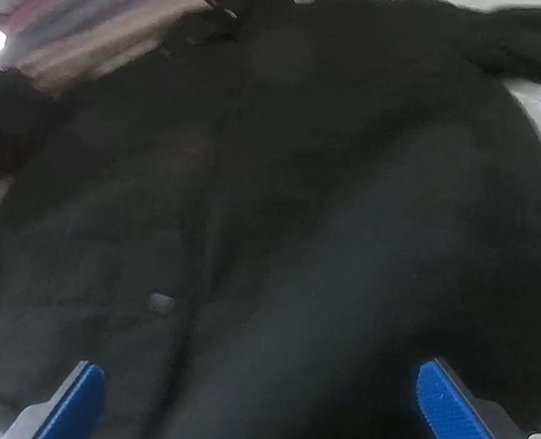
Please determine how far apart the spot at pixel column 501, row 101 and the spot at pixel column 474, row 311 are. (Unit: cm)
~25.8cm.

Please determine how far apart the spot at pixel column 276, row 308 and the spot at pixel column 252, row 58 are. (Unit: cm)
~41.6cm.

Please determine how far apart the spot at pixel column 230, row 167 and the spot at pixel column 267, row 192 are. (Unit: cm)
~5.6cm.

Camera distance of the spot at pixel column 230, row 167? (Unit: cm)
~36.2cm.

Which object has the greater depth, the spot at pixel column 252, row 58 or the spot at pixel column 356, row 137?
The spot at pixel column 252, row 58.

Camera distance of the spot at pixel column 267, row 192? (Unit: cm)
~32.6cm.

